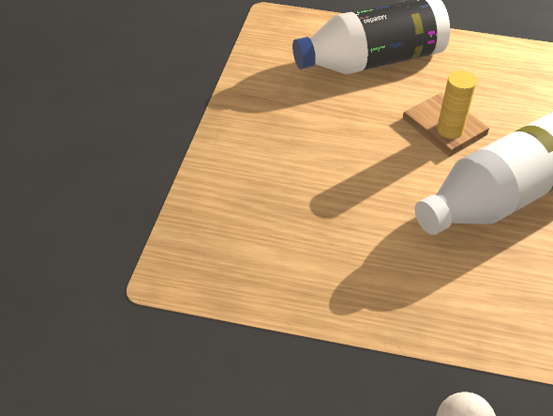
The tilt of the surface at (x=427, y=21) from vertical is 48°.
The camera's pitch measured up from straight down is 41°.
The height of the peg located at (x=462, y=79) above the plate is 6 cm.
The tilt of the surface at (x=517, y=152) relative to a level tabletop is 6°.
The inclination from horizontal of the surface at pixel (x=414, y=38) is 71°.
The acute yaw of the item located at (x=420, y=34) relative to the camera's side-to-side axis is 20°.
